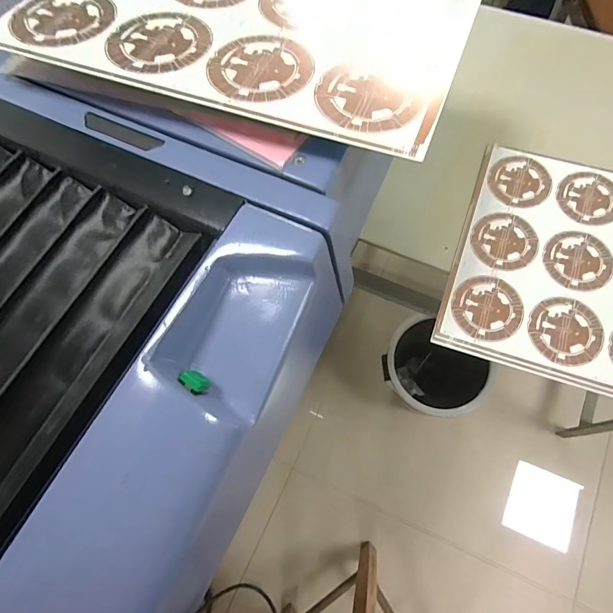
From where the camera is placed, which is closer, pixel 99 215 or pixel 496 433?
pixel 99 215

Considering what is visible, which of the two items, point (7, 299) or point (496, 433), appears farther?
point (496, 433)

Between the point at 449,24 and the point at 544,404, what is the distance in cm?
104.3

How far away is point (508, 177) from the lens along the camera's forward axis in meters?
0.551

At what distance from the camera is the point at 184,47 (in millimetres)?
378

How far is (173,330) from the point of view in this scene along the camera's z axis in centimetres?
31.0

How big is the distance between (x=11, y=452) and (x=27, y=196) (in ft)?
0.698

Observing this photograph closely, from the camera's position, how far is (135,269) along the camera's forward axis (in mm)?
345

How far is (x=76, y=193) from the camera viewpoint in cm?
38.1

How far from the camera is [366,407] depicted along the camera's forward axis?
116.0cm

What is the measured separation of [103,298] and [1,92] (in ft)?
0.867

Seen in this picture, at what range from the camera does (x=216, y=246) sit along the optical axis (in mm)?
325

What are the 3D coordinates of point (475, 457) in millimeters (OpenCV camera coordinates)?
(500, 443, 1069)

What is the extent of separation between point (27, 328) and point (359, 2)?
42.4cm

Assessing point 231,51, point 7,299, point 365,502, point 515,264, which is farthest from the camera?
point 365,502

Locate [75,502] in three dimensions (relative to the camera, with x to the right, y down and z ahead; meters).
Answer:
(-0.149, 0.131, 0.280)

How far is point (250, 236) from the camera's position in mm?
327

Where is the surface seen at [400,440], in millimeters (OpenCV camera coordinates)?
(280, 394, 1097)

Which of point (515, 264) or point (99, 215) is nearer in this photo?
point (99, 215)

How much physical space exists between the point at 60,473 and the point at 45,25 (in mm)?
394

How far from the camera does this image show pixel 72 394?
0.325 meters

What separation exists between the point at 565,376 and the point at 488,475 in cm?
76.9

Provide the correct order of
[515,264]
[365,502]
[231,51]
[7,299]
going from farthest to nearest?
1. [365,502]
2. [515,264]
3. [231,51]
4. [7,299]
